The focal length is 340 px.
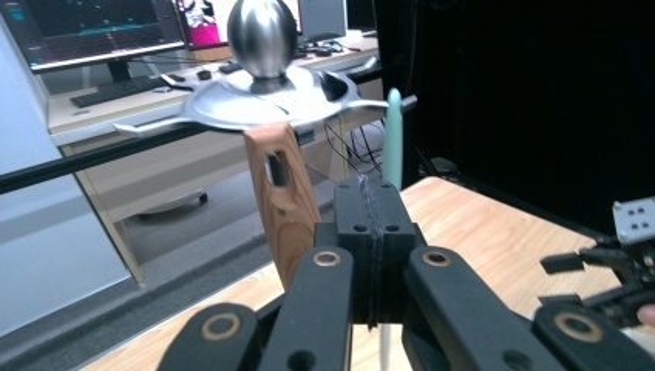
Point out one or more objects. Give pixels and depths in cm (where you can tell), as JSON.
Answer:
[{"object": "mint-green spatula", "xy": [394, 139], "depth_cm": 14.9}, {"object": "wooden handle", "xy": [281, 192]}, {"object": "ball knob", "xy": [263, 36], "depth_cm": 14.0}]

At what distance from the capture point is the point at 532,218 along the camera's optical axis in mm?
656

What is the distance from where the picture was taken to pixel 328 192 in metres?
1.928

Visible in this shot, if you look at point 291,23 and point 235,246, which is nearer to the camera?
point 291,23

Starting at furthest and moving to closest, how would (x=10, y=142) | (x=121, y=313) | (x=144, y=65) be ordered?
(x=144, y=65)
(x=121, y=313)
(x=10, y=142)

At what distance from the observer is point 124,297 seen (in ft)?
4.607

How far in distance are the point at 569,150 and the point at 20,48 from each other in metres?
2.122

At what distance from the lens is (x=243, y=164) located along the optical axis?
61.91 inches

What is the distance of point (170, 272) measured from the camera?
1503 mm

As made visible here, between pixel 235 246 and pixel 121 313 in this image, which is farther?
pixel 235 246

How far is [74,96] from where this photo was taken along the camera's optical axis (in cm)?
141.2

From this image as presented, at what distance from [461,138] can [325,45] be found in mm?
901

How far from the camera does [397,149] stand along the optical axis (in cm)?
15.2

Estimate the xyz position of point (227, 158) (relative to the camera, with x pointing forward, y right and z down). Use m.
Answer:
(1.516, -0.453, -0.124)

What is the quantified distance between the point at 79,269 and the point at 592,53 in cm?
199.7

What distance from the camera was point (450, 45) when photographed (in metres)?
1.498

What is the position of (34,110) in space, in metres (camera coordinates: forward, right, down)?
(1.041, -0.918, -0.236)

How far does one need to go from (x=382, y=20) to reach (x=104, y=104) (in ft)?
3.741
